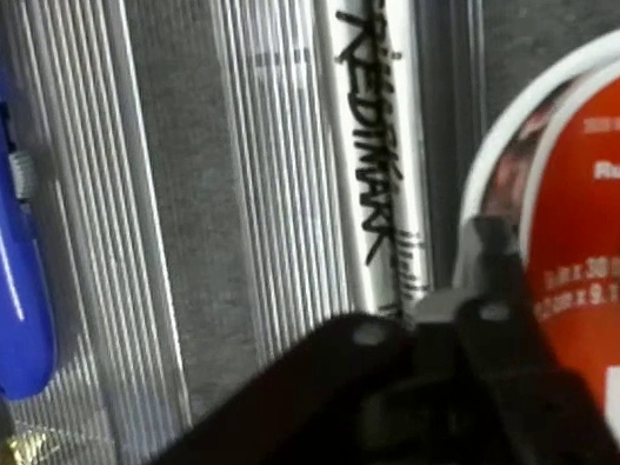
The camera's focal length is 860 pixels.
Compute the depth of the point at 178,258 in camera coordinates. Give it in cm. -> 26.4 centimetres.
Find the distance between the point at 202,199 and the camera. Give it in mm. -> 254 millimetres.
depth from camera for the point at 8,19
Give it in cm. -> 24.3 centimetres.
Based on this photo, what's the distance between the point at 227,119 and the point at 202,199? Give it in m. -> 0.026 metres.
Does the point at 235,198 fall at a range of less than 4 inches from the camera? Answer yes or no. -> No.
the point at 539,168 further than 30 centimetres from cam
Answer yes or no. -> No.
